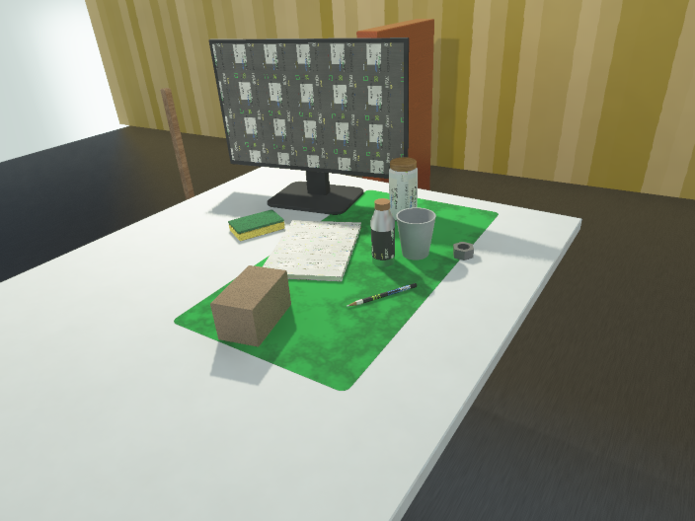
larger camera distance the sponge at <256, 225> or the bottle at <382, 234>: the sponge
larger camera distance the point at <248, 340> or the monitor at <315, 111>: the monitor at <315, 111>
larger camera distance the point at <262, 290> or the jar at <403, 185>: the jar at <403, 185>
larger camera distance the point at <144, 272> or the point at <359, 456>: the point at <144, 272>
